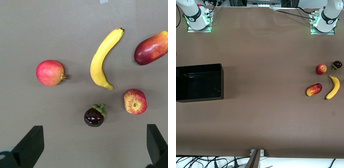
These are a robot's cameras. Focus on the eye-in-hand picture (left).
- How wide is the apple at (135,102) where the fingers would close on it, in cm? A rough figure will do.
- 6 cm.
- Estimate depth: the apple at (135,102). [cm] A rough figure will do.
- 49 cm.
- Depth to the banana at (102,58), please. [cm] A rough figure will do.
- 51 cm.
